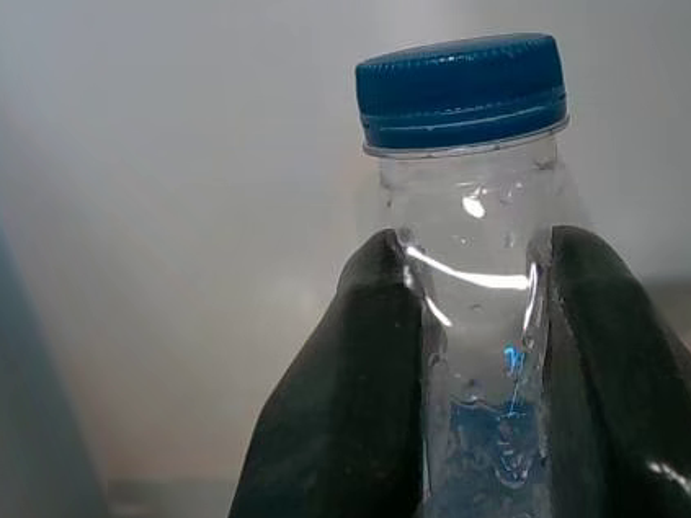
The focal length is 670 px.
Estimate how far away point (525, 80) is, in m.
0.084
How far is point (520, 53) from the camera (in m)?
0.084
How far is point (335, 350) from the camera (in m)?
0.070
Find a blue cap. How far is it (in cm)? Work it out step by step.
Position in the image: (464, 90)
Opposite edges: (358, 109), (561, 80)
Apparent size = sqrt((561 - 358)**2 + (109 - 80)**2) = 205 px
Physical size ~ 2.7 cm
Depth = focal length * physical size / apparent size = 670 * 2.7 / 205 = 8.8 cm
